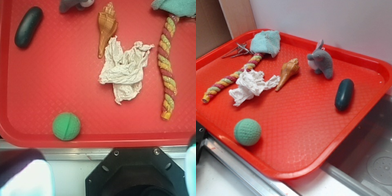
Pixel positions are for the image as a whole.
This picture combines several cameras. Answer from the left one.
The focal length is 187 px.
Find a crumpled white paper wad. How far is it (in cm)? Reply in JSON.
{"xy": [125, 68], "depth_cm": 29.6}
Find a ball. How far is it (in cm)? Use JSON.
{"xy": [66, 126], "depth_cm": 27.7}
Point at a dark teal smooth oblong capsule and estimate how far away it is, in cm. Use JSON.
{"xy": [28, 26], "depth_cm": 30.8}
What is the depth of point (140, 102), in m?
0.310
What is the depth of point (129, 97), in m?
0.300
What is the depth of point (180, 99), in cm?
31.0
